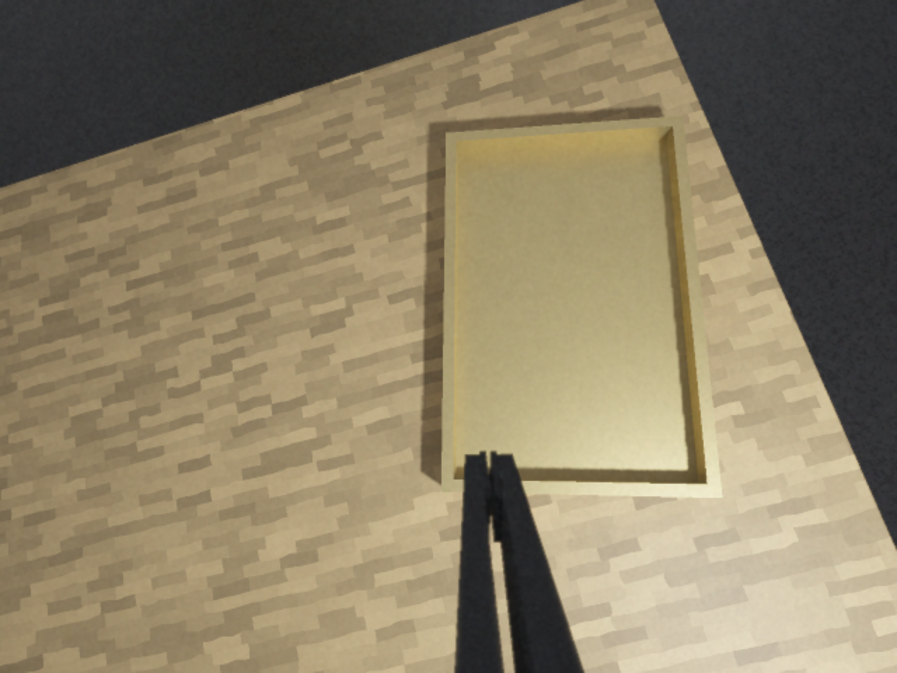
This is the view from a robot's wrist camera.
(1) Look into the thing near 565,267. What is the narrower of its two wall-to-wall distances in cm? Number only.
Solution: 18
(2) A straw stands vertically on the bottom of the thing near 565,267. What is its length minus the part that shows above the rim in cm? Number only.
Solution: 2
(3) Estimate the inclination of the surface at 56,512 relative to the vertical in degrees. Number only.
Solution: 90
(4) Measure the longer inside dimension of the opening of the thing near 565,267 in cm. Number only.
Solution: 28
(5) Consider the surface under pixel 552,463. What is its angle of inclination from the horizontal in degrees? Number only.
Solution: 0
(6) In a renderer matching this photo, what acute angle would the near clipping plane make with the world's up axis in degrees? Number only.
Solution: 75
